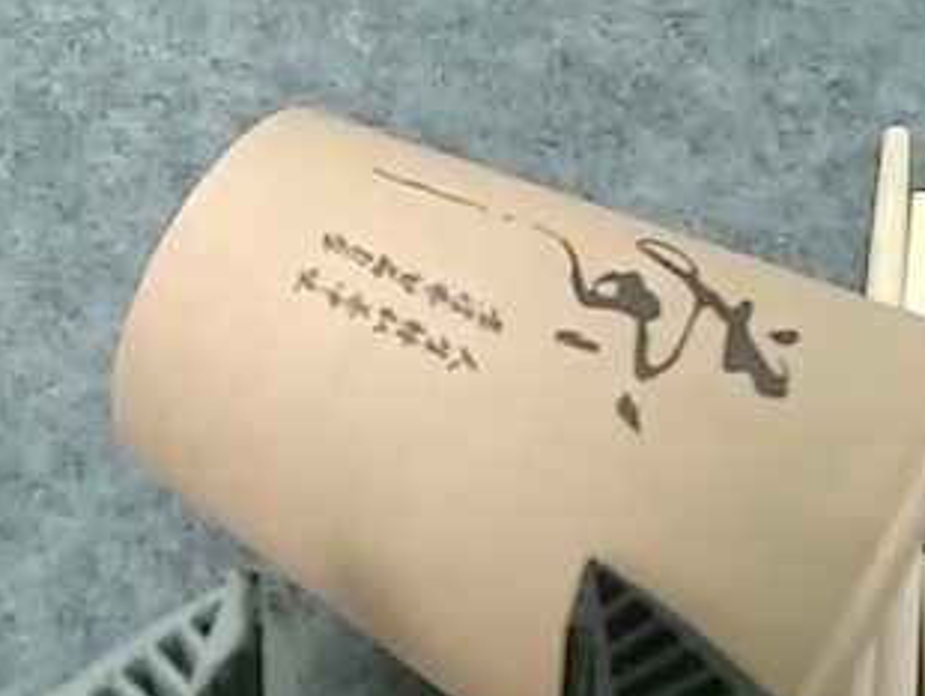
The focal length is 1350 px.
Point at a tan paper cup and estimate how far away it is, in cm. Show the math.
Pixel: (443, 380)
Edges: (123, 343), (897, 577)
Apparent span = sqrt((897 - 123)**2 + (577 - 343)**2) = 809 px
Real span ~ 8.8 cm
Distance = focal length * real span / apparent span = 1350 * 8.8 / 809 = 14.7 cm
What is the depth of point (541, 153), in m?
0.230
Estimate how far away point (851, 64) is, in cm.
24.1
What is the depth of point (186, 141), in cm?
22.8
